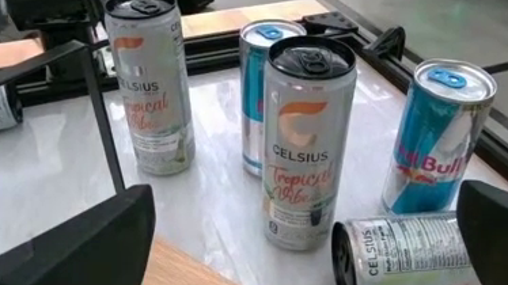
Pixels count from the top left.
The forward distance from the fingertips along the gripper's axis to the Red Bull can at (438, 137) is 175 mm.
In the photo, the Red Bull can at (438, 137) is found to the right of the gripper.
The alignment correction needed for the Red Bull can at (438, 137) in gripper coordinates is 106 mm to the right and 48 mm down.
